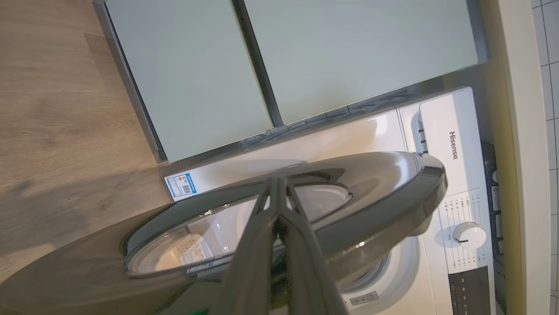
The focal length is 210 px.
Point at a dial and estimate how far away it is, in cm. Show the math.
Position in the image: (469, 234)
Endpoints: (460, 244), (479, 226)
Size in pixels = sqrt((479 - 460)^2 + (244 - 226)^2) = 26 px
Actual size ≈ 5.2 cm
Depth = focal length * actual size / size in pixels = 210 * 5.2 / 26 = 42.0 cm
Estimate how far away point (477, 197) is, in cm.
38.5
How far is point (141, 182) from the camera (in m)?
0.65
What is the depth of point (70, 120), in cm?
53.1
